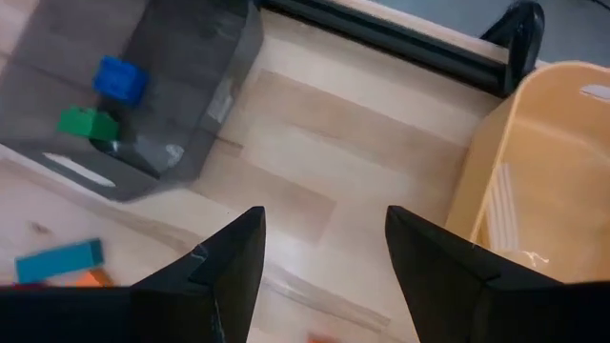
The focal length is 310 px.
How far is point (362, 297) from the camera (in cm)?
26.8
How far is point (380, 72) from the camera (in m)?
0.281
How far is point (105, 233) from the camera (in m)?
0.289
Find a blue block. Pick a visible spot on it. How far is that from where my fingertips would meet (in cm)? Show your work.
Where the fingertips would meet: at (334, 223), depth ≈ 10.9 cm
Blue block: at (74, 257), depth ≈ 27.6 cm
Forward = object depth - fingertip depth = 27.6 - 10.9 = 16.7 cm
Right of the fingertips ≈ -21.7 cm
Down from the fingertips ≈ 6.0 cm
Total distance = √(forward² + right² + down²) = √(16.7² + (-21.7)² + 6.0²) = 28.0 cm
